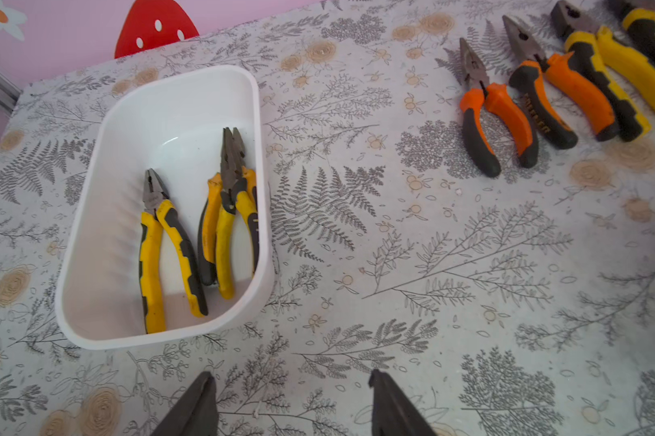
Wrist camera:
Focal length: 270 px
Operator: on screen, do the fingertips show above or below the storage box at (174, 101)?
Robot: below
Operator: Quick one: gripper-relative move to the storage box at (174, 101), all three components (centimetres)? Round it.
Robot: left: 14 cm, up: 7 cm, forward: 26 cm
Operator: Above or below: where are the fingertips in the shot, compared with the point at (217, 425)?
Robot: above
